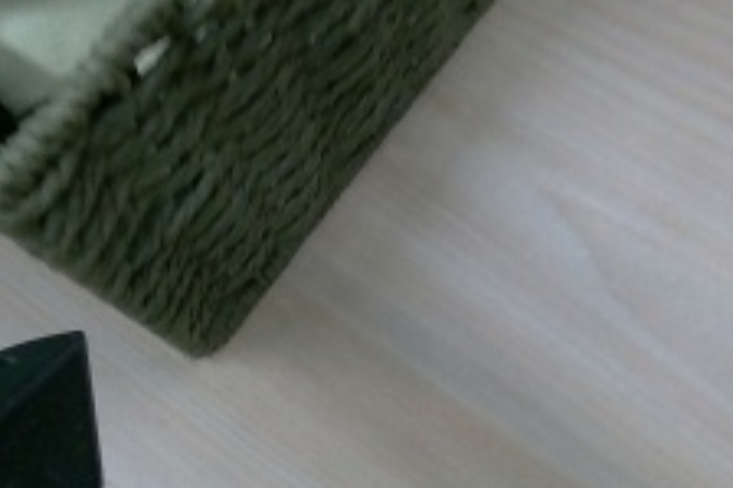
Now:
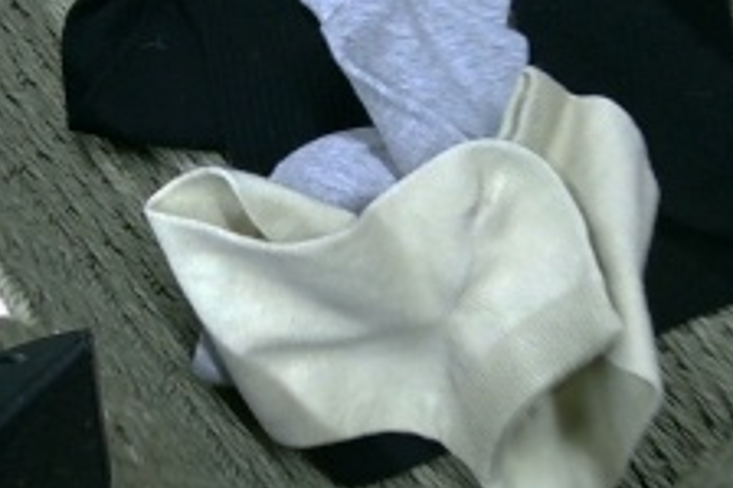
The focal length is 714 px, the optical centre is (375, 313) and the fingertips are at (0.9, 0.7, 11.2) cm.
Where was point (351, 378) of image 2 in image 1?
[72, 32]
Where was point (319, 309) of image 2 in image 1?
out of view
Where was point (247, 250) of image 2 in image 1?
out of view
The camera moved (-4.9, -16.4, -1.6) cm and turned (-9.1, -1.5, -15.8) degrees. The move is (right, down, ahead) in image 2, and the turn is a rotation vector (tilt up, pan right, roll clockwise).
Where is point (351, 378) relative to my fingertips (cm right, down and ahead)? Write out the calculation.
Match in image 1: (72, 32)
Lens distortion: small
With the camera's turn undone = (72, 32) rotated by (9.1, 1.5, 15.8) degrees = (178, -182)
Parallax in y = -182 − 378 = -560 px
Pixels from centre = -182 − 313 = -495 px
Depth = (focal length × move down − pixels from centre × move ahead) ÷ parallax = (714 × (-16.4) − (-495) × (-1.6)) ÷ (-560) = (-11709.6 − 792) ÷ (-560) = -12501.6 ÷ (-560) = 22.3 cm
Right of the camera = (x − centre x) × depth ÷ focal length = (351 − 375) × 22.3 ÷ 714 = -0.7 cm
Down from the camera = (y − centre y) × depth ÷ focal length = (378 − 313) × 22.3 ÷ 714 = 2.0 cm
From the fingertips = (right, down, depth) − fingertips = (-0.7, 2.0, 22.3) − (0.9, 0.7, 11.2) = (-1.6, 1.3, 11.1) cm
Would the fingertips close on that exact spot? no
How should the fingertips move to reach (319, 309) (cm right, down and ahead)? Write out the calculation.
Match in image 1: out of view, so can't triangulate
Depth by eye ≈ 20.9 cm
Right of the camera = (x − centre x) × depth ÷ focal length = (319 − 375) × 20.9 ÷ 714 = -1.6 cm
Down from the camera = (y − centre y) × depth ÷ focal length = (309 − 313) × 20.9 ÷ 714 = -0.1 cm
From the fingertips = (right, down, depth) − fingertips = (-1.6, -0.1, 20.9) − (0.9, 0.7, 11.2) = (-2.5, -0.8, 9.7) cm
Would the fingertips close on that exact spot? no
